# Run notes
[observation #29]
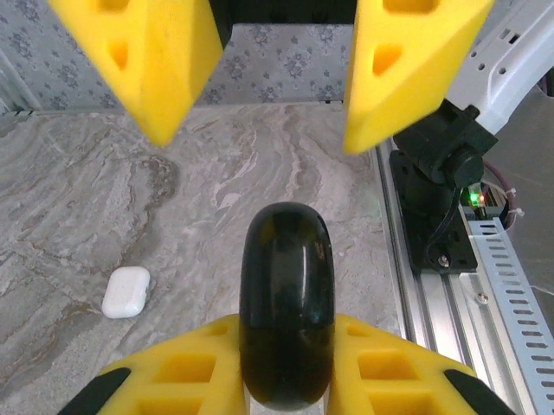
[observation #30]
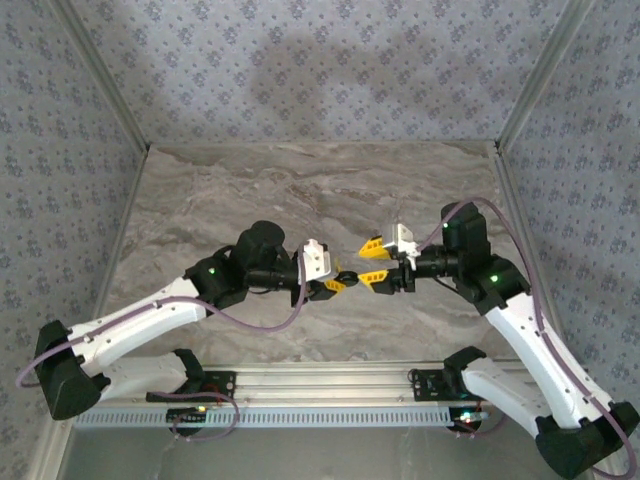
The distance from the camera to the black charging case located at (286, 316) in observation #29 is 61 millimetres.
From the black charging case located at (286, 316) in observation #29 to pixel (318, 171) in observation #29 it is 441 millimetres.
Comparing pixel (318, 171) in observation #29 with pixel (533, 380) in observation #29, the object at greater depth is pixel (318, 171) in observation #29.
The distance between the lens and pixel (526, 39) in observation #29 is 277 millimetres.
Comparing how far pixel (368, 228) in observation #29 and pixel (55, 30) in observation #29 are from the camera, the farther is pixel (55, 30) in observation #29.
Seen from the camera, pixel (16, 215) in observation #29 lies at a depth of 483 millimetres.
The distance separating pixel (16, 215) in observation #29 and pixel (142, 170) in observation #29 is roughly 184 millimetres.
